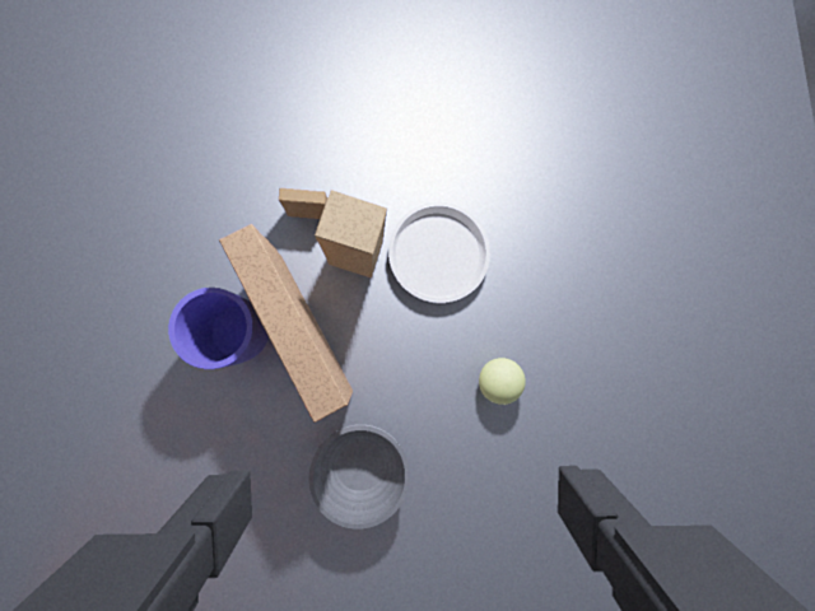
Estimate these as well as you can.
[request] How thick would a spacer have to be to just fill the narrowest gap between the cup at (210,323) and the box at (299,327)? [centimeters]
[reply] 1.1cm
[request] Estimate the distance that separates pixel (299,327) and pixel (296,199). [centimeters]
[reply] 13.5cm
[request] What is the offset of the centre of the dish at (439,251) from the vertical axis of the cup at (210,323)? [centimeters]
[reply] 20.6cm
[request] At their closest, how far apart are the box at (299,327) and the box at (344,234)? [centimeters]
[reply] 3.6cm
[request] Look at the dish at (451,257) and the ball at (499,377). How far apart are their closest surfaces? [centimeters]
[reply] 6.6cm
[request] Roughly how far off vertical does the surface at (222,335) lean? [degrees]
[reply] 90 degrees
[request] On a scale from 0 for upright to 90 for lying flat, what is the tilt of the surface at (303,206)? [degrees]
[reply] 2 degrees
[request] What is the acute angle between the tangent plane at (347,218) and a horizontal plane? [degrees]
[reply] 0 degrees
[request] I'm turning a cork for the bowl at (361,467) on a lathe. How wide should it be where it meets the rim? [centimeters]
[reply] 7.9cm
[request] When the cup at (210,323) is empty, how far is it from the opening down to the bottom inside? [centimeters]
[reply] 7.7cm
